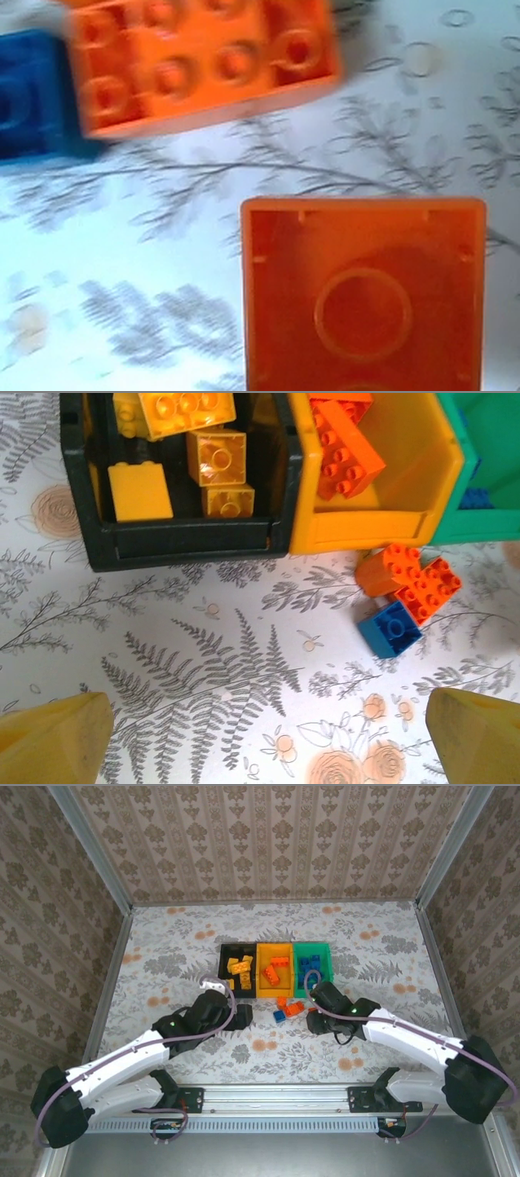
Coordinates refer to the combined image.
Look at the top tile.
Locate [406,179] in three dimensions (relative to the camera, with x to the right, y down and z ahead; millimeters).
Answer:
(37, -4, 150)

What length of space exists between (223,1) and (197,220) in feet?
0.187

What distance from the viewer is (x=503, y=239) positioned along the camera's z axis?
0.142 m

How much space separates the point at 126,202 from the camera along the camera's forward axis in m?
0.173

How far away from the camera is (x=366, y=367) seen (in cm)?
7.7

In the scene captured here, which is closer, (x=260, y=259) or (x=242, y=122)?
(x=260, y=259)

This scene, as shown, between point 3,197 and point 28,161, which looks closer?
point 28,161

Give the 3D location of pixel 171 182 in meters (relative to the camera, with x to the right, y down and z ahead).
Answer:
(-0.023, -0.003, 0.169)

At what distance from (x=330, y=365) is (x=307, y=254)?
0.59 inches

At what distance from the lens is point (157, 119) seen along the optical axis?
149mm

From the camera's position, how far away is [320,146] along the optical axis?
157mm

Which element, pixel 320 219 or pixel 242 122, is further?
pixel 242 122

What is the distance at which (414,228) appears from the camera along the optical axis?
0.248 feet

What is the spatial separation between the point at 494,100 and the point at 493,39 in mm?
15

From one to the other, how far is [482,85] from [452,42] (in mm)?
13

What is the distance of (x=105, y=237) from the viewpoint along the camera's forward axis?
0.175 m

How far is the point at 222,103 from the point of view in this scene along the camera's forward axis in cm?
14.3
